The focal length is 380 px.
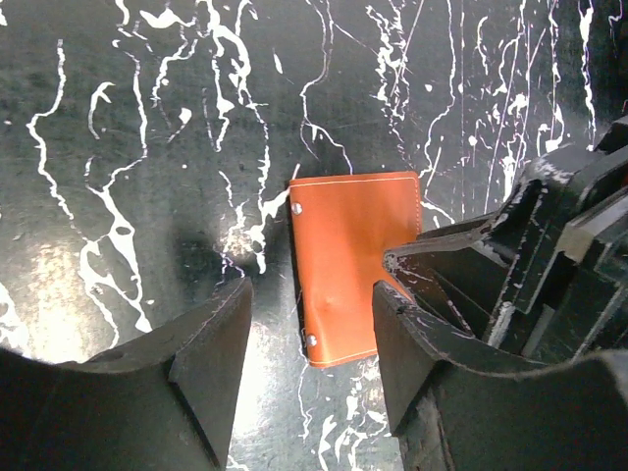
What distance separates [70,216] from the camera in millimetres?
177

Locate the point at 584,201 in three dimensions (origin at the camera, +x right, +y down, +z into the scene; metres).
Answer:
(0.068, -0.010, 0.096)

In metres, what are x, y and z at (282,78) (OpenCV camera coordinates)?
(-0.019, -0.090, 0.213)

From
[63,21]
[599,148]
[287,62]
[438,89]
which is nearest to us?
[599,148]

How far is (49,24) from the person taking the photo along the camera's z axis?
0.565ft

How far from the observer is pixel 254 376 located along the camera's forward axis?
21.2 cm

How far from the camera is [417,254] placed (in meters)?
0.18

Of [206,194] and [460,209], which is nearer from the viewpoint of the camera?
[206,194]

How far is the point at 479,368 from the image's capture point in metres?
0.07

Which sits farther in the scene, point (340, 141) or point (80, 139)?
point (340, 141)

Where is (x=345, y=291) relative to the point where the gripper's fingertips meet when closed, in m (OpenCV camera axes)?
(0.019, 0.011, 0.067)

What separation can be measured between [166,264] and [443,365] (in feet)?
0.52

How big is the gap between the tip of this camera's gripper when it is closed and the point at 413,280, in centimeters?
6.5

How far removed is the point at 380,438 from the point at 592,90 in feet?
1.04

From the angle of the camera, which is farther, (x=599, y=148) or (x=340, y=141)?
(x=340, y=141)

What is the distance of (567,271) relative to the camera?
4.54 inches

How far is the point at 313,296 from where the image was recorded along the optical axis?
0.21 metres

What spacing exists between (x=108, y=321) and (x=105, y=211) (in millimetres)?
53

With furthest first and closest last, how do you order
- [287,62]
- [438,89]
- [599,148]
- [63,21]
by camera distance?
[438,89]
[287,62]
[63,21]
[599,148]

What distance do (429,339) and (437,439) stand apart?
21 mm

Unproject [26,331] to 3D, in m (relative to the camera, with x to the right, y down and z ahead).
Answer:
(-0.131, 0.042, 0.172)

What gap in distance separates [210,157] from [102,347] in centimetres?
10.8

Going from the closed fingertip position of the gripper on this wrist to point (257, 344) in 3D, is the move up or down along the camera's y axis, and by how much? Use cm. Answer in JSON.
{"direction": "down", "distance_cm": 3.9}

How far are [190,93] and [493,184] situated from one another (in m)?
0.21

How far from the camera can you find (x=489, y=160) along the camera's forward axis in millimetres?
271

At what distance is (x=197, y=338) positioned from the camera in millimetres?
86

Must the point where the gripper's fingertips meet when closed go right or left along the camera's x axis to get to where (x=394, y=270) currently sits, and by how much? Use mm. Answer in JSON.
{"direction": "right", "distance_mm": 44}
